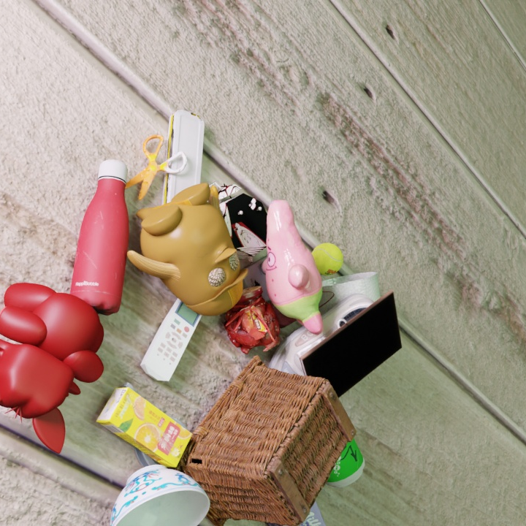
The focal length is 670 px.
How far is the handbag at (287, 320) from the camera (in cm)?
125.1
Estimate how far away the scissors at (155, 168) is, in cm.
111.0
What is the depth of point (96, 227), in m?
0.970
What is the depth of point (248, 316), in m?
1.110
